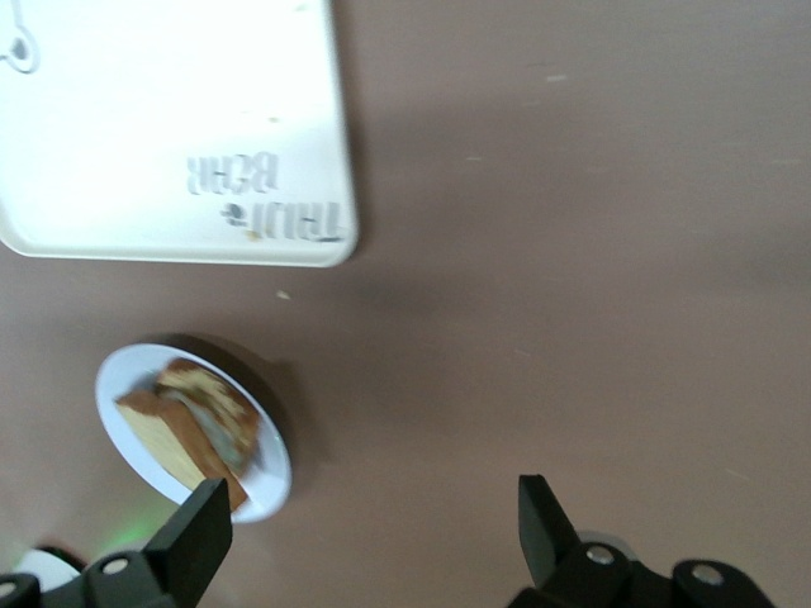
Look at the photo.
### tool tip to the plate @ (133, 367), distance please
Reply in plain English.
My estimate: 0.398 m.

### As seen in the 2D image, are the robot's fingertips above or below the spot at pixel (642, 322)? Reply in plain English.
The robot's fingertips appear below the spot at pixel (642, 322) in the 2D image.

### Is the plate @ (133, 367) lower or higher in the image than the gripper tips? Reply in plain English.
The plate @ (133, 367) is higher in the image.

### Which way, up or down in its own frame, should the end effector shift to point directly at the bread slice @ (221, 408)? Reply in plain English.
Go down.

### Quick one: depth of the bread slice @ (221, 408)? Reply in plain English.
Looks like 0.420 m.

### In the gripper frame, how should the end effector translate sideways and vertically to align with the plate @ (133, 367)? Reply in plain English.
Go 0.251 m left and 0.035 m down.

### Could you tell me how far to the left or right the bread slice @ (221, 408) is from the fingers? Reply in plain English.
0.148 m left, roughly.

